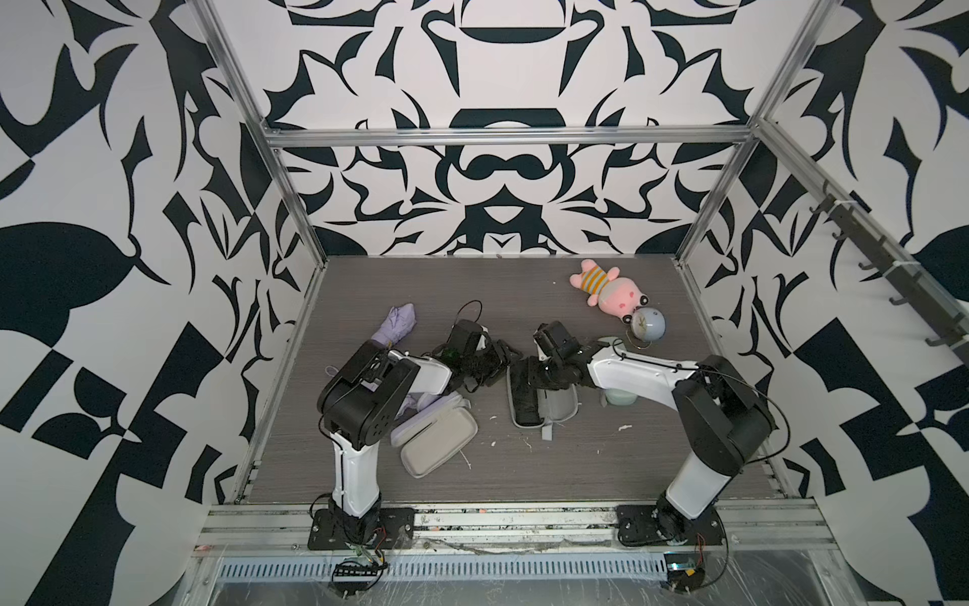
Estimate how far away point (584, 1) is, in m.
0.76
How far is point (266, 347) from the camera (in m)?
0.96
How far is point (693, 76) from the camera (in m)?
0.86
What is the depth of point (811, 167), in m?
0.78
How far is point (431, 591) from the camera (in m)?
0.69
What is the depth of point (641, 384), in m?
0.57
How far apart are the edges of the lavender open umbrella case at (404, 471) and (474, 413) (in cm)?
19.1
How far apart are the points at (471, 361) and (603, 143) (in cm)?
65.2
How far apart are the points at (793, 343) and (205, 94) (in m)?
1.34
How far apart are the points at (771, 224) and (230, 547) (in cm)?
134.0
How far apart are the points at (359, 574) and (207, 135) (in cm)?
90.5
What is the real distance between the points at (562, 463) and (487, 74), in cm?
87.6
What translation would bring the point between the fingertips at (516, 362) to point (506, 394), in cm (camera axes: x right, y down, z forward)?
-2.6, 7.0, -3.7
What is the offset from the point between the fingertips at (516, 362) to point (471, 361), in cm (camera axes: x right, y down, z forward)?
-10.7, -2.3, -12.1
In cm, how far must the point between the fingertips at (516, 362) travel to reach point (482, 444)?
20.9
